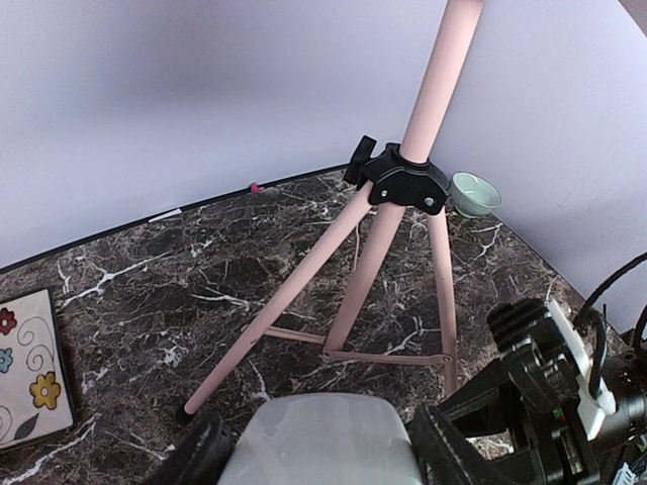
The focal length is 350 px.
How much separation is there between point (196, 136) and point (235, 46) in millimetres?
154

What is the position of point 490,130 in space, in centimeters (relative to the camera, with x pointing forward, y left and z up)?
(73.7, -42.6, 27.3)

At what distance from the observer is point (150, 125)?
17.69 inches

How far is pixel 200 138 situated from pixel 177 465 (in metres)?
0.528

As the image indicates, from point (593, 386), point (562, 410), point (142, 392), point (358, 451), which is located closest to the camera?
point (358, 451)

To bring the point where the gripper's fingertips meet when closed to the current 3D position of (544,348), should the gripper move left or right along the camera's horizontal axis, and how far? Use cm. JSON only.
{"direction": "right", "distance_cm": 7.9}

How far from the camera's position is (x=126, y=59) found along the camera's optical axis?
363 mm

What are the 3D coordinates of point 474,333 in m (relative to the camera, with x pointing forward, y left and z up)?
(0.476, -0.242, -0.137)

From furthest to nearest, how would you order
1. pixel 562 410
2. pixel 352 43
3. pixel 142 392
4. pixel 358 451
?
pixel 352 43 → pixel 142 392 → pixel 562 410 → pixel 358 451

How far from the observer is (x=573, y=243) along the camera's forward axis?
2.079 feet

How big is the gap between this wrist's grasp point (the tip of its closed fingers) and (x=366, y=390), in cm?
32.9

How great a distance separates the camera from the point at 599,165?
1.759 feet

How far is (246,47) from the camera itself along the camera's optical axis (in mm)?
455

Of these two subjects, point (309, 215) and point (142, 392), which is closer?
point (142, 392)

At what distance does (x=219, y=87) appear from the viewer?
477 mm

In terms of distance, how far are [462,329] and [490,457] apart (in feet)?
0.646

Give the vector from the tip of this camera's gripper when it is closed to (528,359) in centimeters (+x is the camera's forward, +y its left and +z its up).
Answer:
(0.7, -7.1, 1.4)

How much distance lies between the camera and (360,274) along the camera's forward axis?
0.947 ft

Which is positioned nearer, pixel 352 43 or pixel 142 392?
pixel 142 392

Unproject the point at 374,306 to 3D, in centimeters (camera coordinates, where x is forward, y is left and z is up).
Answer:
(48.6, -8.5, -9.0)

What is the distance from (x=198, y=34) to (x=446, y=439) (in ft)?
1.663

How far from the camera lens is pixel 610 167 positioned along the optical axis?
1.701 feet

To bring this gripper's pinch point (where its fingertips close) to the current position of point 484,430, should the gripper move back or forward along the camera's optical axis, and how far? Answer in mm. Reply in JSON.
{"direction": "forward", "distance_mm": 94}

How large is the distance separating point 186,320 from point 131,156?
26.0 cm

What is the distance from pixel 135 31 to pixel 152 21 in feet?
0.080

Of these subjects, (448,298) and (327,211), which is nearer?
(448,298)

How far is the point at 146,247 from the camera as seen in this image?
487 mm
